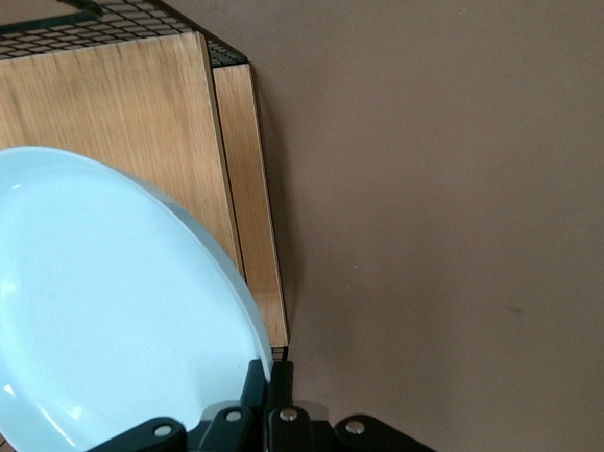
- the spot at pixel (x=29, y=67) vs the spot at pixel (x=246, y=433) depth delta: 123 millimetres
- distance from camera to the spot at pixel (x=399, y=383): 465 millimetres
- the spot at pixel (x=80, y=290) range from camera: 176 millimetres
